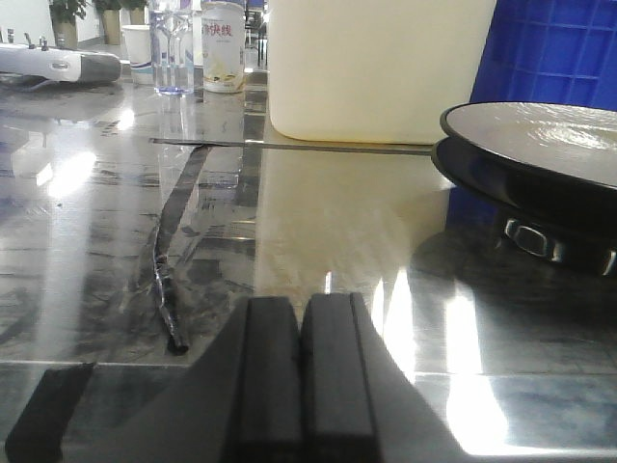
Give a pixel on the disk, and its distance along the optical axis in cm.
(x=541, y=140), 38.0 centimetres

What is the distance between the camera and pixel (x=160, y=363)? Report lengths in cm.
19.9

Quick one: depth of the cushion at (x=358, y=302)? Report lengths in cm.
No cushion visible.

